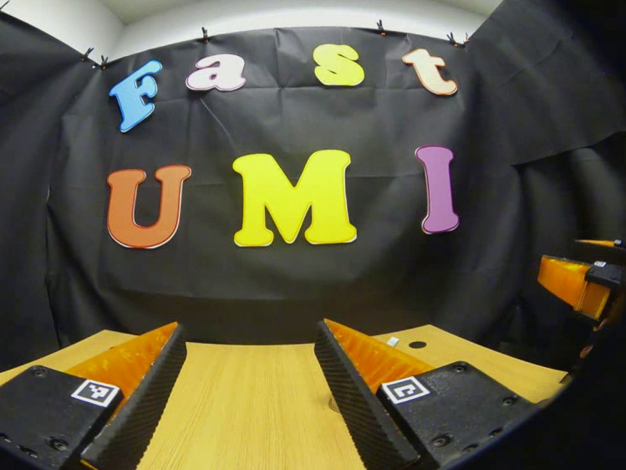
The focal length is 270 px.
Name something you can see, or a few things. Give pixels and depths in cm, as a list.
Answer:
- desktop (239, 411): 40.2 cm

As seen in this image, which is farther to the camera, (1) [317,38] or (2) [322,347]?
(1) [317,38]

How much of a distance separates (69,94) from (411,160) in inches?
51.99

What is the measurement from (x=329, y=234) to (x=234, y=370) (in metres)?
0.470

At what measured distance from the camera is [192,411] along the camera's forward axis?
14.91 inches

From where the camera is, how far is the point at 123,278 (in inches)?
26.55

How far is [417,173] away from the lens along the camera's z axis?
74.5 cm

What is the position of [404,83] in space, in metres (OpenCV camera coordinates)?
(0.360, -0.580, 0.762)

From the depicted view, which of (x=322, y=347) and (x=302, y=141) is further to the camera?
(x=302, y=141)

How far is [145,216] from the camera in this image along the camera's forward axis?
2.346ft

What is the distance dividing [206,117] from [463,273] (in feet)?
3.356

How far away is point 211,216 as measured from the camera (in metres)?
0.725

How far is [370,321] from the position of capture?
744 millimetres

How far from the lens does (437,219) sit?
29.12 inches

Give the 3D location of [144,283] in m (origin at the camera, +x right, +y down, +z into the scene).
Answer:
(-0.502, 0.179, 0.683)

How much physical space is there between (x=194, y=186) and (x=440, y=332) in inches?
36.80

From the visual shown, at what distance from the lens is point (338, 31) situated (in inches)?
29.45
